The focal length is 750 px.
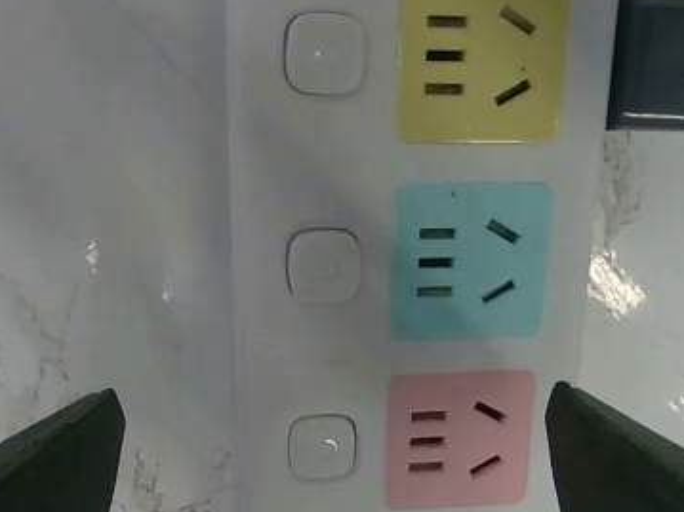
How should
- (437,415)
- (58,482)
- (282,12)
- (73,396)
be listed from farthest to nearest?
(73,396)
(437,415)
(282,12)
(58,482)

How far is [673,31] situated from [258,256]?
0.316ft

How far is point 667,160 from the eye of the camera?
19.2 centimetres

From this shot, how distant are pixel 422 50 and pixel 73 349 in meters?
0.11

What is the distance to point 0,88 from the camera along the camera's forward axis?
17.0 centimetres

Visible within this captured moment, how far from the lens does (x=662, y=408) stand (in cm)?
20.7

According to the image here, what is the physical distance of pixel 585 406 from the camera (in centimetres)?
13.0

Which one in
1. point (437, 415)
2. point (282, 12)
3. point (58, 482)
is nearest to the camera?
point (58, 482)

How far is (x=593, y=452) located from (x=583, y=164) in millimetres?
64

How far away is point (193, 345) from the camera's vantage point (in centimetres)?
18.7

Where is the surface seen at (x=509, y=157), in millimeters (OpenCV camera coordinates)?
(34, -20, 156)

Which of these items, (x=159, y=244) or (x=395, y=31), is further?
(x=159, y=244)

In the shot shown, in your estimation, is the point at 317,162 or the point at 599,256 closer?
the point at 317,162

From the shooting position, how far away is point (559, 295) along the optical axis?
16.4 cm

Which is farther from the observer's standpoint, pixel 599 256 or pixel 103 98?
pixel 599 256

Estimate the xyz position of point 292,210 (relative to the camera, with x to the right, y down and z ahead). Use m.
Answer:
(-0.010, -0.009, 0.153)

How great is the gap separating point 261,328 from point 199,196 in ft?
0.13

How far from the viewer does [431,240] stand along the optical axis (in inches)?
6.20

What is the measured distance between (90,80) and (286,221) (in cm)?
5.9

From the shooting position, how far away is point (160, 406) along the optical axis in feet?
0.62

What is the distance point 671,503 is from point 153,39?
0.461ft

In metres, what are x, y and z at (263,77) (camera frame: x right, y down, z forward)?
(-0.015, -0.034, 0.147)

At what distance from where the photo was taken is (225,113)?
0.18 metres
